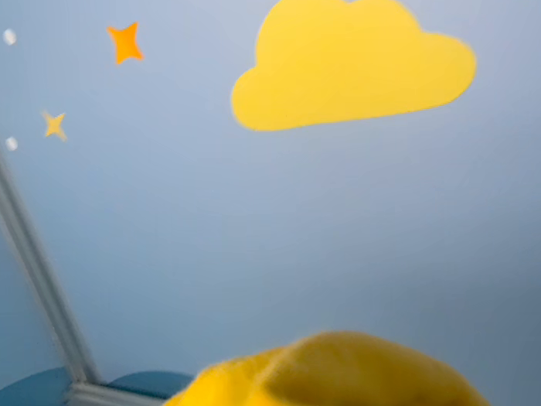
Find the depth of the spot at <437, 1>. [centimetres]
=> 43.1
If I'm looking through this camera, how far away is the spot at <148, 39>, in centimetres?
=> 56.7
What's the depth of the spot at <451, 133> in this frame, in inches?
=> 18.8
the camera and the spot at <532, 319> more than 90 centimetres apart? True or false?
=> false
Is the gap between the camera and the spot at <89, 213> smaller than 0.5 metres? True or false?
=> false
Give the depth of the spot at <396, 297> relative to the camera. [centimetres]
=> 58.9
